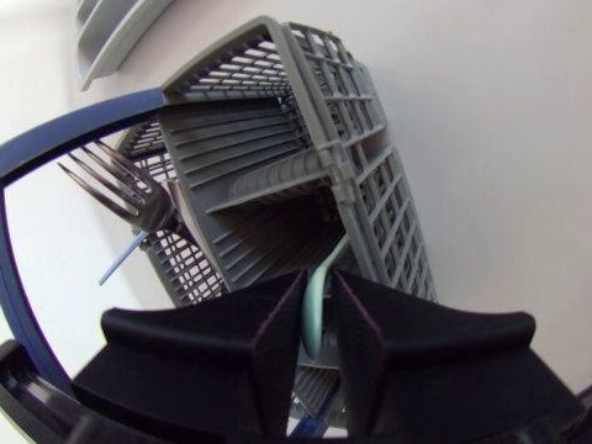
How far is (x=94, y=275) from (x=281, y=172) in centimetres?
60.4

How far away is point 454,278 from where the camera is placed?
0.641ft

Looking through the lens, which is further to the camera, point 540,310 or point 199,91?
point 540,310

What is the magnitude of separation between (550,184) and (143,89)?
42.7cm

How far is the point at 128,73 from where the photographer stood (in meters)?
0.294

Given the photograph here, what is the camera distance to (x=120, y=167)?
0.105 meters

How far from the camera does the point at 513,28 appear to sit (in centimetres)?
10.4

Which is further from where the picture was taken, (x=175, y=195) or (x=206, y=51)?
(x=175, y=195)

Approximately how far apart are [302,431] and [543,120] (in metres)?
0.262

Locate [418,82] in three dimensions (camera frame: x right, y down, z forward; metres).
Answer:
(0.080, -0.091, 0.154)

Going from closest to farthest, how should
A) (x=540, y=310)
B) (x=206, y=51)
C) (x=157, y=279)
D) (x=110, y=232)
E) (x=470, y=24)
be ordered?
(x=206, y=51), (x=470, y=24), (x=540, y=310), (x=157, y=279), (x=110, y=232)

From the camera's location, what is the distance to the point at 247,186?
0.132 m

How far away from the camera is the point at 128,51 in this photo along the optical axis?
27.1 centimetres

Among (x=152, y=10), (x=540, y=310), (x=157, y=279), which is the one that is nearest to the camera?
(x=540, y=310)

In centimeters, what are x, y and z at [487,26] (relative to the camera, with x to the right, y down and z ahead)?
(12.0, -12.3, 11.3)

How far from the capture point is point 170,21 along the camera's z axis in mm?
229

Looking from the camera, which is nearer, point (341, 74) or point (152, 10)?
point (341, 74)

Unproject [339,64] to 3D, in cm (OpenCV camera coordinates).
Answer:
(1.8, -6.6, 10.4)

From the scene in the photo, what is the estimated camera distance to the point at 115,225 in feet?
1.572

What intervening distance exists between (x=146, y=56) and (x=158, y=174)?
0.685 ft

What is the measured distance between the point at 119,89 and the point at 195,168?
334mm

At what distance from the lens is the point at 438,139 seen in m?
0.163

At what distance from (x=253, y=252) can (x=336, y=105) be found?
0.089 metres
